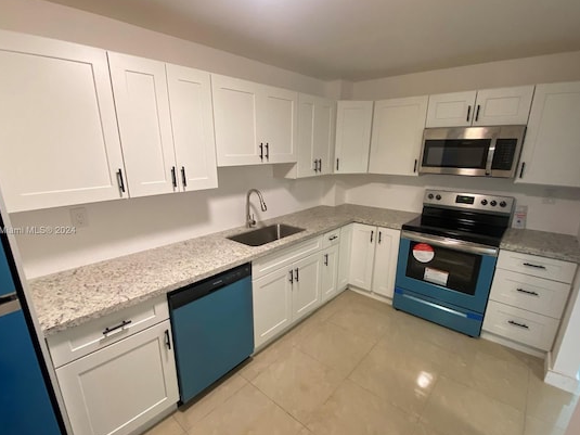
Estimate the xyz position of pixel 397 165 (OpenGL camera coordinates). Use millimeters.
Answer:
(1113, 532, -2948)

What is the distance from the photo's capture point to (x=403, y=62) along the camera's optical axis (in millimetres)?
2630

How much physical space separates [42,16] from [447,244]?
312 centimetres

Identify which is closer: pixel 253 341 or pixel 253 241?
pixel 253 341

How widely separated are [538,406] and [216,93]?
3.01 m

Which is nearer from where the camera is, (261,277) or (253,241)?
(261,277)

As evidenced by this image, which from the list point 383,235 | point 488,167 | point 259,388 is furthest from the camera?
point 383,235

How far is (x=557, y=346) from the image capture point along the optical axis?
2015 millimetres

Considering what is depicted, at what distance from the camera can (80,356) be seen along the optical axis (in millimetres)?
1245

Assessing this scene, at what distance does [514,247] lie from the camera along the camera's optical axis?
221cm

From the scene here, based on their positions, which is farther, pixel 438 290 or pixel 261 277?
pixel 438 290

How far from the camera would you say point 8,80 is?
1.17 metres

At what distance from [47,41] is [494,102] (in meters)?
3.01

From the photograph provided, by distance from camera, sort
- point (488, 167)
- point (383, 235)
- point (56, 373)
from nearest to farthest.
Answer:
1. point (56, 373)
2. point (488, 167)
3. point (383, 235)

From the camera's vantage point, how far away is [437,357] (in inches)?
88.3

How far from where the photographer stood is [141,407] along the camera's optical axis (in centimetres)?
150

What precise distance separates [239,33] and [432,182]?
7.76ft

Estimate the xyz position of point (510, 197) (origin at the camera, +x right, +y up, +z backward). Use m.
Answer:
(1.98, 0.17, -2.56)

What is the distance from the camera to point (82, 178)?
141 cm

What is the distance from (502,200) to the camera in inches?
102

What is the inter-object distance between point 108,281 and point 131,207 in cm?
55

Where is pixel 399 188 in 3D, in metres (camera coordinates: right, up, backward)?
(1.28, 0.33, -3.30)

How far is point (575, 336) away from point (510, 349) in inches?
21.9
